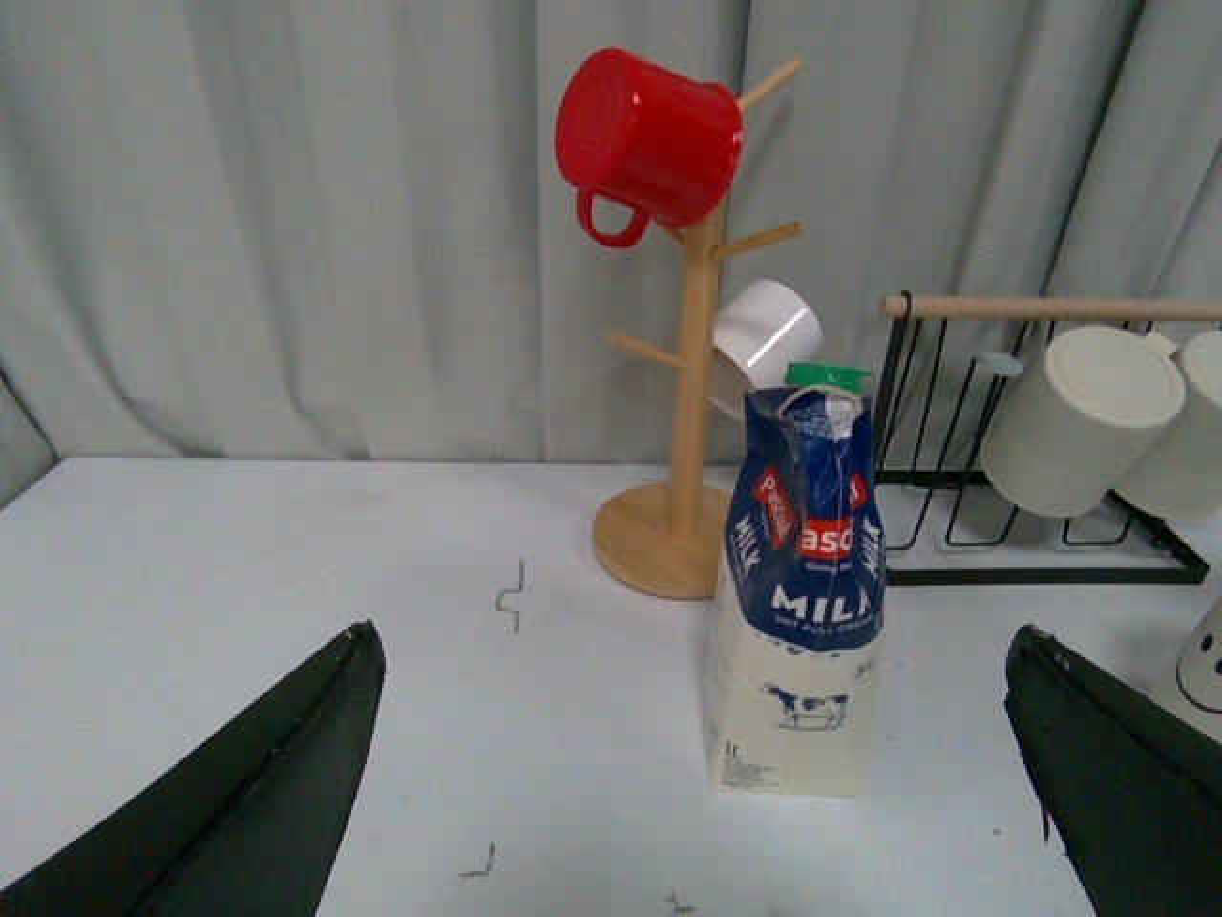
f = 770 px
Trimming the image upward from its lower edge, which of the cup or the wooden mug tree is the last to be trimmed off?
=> the cup
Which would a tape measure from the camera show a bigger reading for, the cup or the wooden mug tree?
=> the wooden mug tree
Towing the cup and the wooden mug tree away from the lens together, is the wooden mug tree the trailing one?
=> no
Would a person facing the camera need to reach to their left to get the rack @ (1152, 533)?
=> yes
